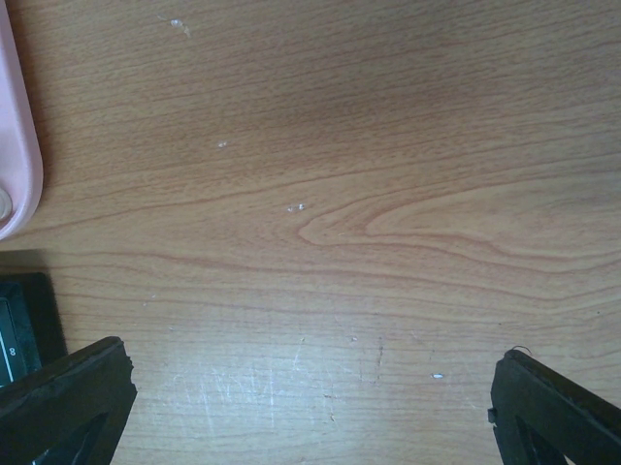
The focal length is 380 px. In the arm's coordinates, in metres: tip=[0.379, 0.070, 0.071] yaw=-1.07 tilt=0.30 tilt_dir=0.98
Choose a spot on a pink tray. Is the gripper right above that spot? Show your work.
Pink tray: pixel (20, 155)
Where the gripper would land: (337, 289)
Gap right in the image ~ -0.126 m
Gap up in the image ~ 0.054 m
Image right, in the arm's axes = (cos(yaw), sin(yaw)) = (cos(-1.07), sin(-1.07)) = (0.480, -0.877)
Image up, in the arm's axes = (-sin(yaw), cos(yaw)) = (0.877, 0.480)
Move = gap right * image right + gap up * image up = -0.126 * (0.480, -0.877) + 0.054 * (0.877, 0.480) = (-0.013, 0.136) m
New position = tip + move = (0.379, 0.070) + (-0.013, 0.136) = (0.366, 0.206) m
Length of the move = sqrt((-0.013)**2 + 0.136**2) = 0.137 m
Lined up (within 0.02 m)? 0.137 >= 0.02, so no
